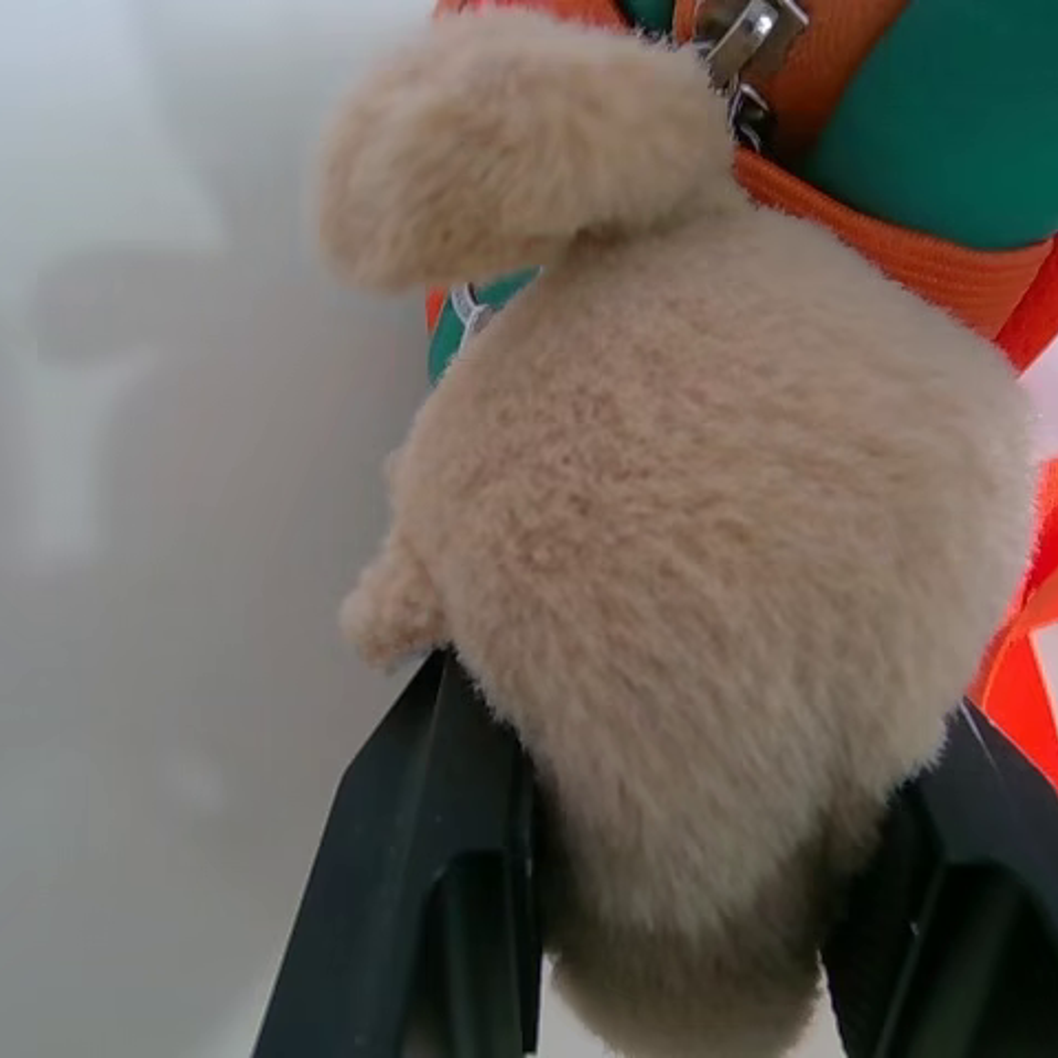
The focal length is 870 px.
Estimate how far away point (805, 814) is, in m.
0.064
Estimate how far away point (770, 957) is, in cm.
6.9
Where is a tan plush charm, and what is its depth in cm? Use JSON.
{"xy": [715, 552], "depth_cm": 6.1}
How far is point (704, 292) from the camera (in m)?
0.069
